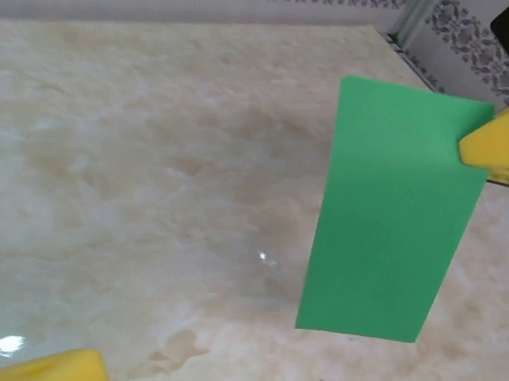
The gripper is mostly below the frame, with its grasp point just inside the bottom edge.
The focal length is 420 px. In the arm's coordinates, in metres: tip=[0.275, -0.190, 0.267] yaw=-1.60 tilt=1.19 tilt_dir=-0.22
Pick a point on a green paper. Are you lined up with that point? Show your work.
Green paper: at (394, 213)
Spot straight below the gripper: below the picture
Error right in the picture ~ 0.081 m
Error up in the picture ~ 0.126 m
Picture right, in the arm's axes = (cos(yaw), sin(yaw)) = (cos(-1.60), sin(-1.60)) = (-0.029, -1.000)
Picture up, in the arm's axes = (-sin(yaw), cos(yaw)) = (1.000, -0.029)
Move = error right * picture right + error up * picture up = 0.081 * (-0.029, -1.000) + 0.126 * (1.000, -0.029) = (0.124, -0.085) m
Goal = tip + move = (0.275, -0.190) + (0.124, -0.085) = (0.399, -0.275) m
Length of the move = sqrt(0.124**2 + (-0.085)**2) = 0.150 m
Lined up (within 0.02 m)? 0.150 >= 0.02, so no
